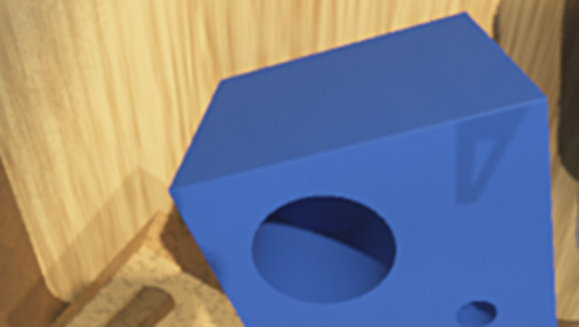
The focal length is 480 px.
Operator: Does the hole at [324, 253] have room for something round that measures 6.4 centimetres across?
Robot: No.
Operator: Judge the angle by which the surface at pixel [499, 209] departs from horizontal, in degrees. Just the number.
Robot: 0
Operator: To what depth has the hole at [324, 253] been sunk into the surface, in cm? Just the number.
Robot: 3.0
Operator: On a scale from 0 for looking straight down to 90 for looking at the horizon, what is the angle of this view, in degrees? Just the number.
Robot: 33
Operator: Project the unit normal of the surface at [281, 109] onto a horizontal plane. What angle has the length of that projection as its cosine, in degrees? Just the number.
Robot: 0
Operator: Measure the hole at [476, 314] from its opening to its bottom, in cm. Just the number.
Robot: 0.7
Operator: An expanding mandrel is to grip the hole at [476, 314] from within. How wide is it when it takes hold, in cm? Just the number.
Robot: 1.2
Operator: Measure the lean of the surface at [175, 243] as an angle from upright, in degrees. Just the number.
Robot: 0
